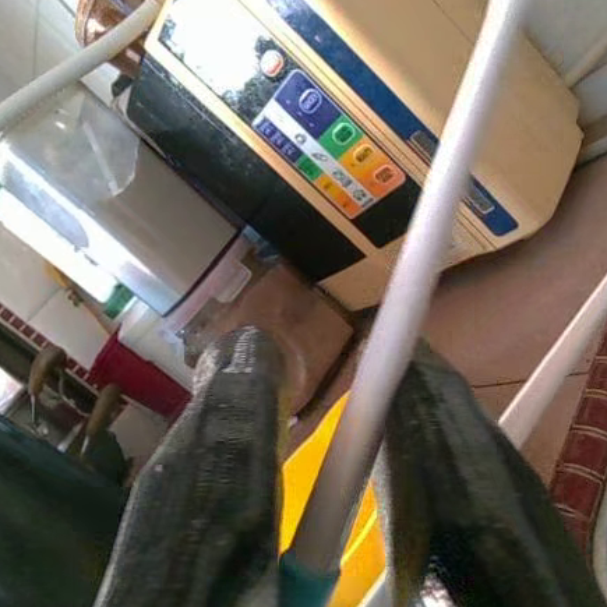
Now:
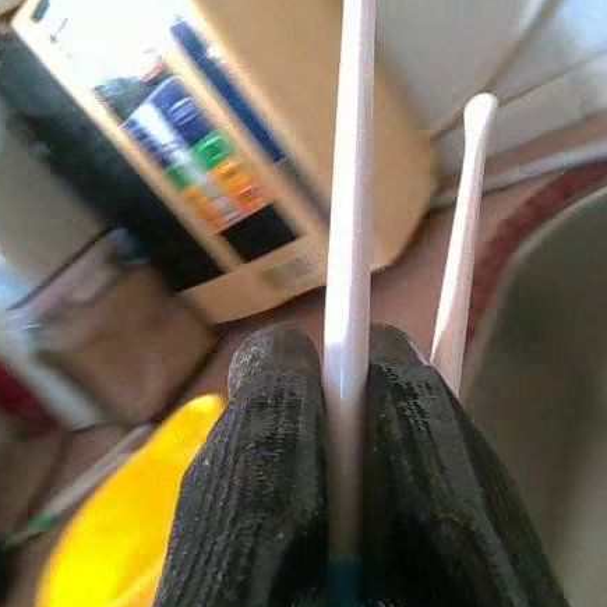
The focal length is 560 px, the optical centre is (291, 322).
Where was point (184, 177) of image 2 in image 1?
[315, 168]
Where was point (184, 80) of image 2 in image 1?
[307, 72]
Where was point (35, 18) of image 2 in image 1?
[161, 40]
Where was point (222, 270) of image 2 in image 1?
[357, 256]
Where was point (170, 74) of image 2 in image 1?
[292, 68]
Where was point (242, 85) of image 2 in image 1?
[366, 64]
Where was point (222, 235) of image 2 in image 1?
[356, 220]
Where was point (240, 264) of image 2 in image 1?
[375, 249]
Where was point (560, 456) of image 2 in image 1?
out of view
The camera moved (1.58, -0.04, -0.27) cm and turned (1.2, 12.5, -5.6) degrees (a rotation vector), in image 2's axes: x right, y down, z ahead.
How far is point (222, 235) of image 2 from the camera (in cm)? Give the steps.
Same point in image 1: (356, 220)
Lens distortion: small
With the camera's turn undone = (356, 220) rotated by (-1.2, -12.5, 5.6) degrees = (243, 233)
Parallax in x = 243 - 222 = 21 px
Pixels from centre = 243 - 291 = -48 px
Depth = (focal length × move right - pixels from centre × move ahead) / parallax = (560 × 1.58 - (-48) × (-0.27)) / 21 = (884.8 - 12.96) / 21 = 871.84 / 21 = 41.5 cm
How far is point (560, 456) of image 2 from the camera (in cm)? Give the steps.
Same point in image 1: out of view, so can't triangulate
Depth by eye ≈ 33.6 cm
